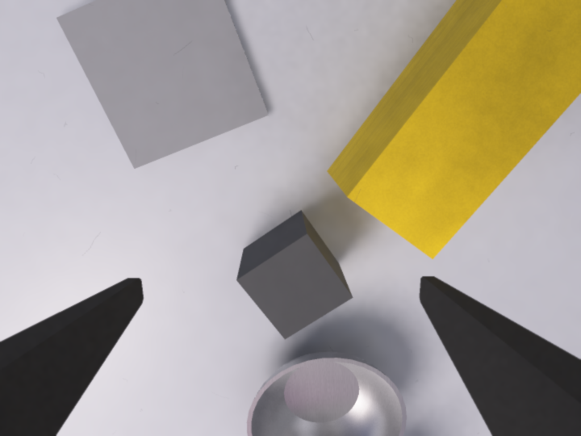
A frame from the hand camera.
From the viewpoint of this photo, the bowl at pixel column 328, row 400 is 28.1 cm away.
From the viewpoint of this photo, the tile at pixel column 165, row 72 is 21.0 cm away.
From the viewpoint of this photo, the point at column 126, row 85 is 21.1 cm away.
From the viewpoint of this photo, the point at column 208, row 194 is 23.5 cm away.
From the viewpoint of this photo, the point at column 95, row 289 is 25.1 cm away.
